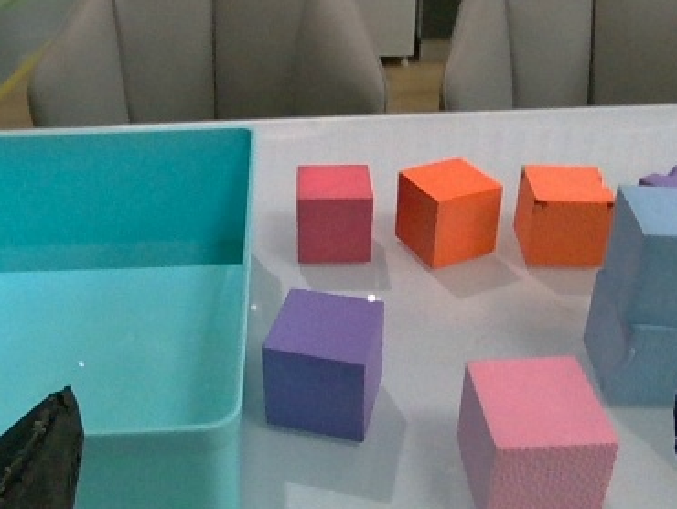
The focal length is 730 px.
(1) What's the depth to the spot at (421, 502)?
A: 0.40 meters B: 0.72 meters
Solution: A
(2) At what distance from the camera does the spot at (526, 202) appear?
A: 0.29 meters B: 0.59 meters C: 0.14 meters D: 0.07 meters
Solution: B
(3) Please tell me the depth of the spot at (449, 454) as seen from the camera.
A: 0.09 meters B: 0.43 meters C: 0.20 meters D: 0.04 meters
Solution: B
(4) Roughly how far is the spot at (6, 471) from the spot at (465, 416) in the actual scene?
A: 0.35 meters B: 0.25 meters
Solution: A
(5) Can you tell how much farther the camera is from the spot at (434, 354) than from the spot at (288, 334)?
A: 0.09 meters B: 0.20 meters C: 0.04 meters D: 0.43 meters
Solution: A
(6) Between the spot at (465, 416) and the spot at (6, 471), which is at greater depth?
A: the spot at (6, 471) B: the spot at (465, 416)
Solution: B
